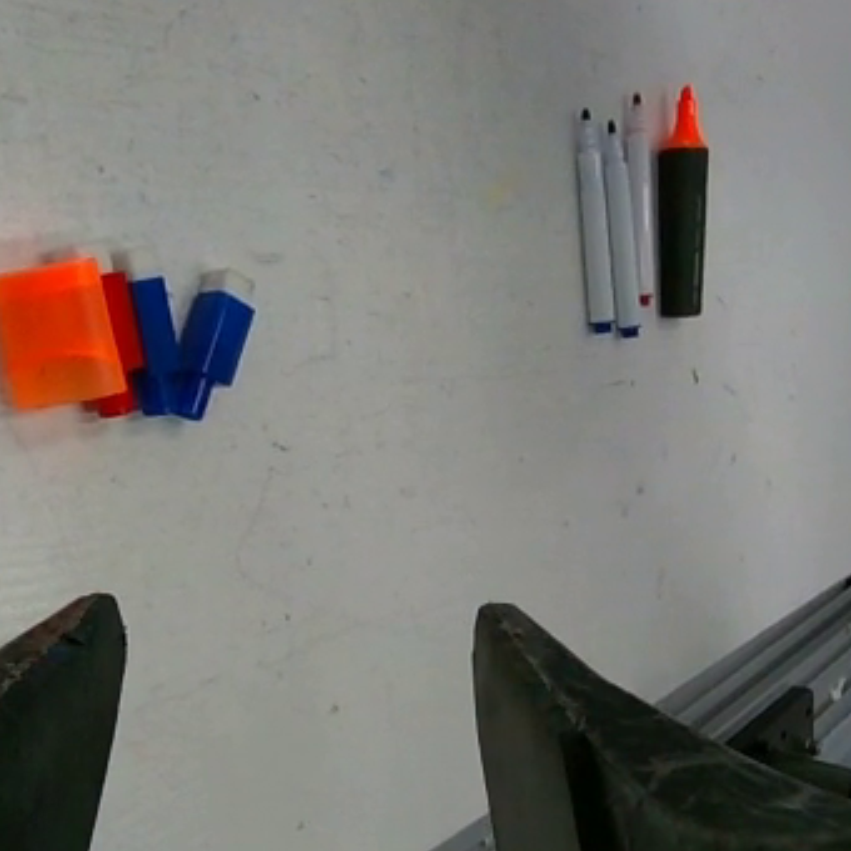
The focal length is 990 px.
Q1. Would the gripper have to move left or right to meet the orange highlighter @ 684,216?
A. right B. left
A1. A

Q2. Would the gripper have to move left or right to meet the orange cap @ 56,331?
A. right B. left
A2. B

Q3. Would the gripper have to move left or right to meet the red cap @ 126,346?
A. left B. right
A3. A

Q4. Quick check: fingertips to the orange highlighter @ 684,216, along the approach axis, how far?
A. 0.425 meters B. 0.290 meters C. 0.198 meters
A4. B

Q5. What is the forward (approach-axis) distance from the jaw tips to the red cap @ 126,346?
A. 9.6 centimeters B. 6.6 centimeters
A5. A

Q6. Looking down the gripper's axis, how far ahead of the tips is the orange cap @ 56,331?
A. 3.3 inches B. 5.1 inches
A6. A

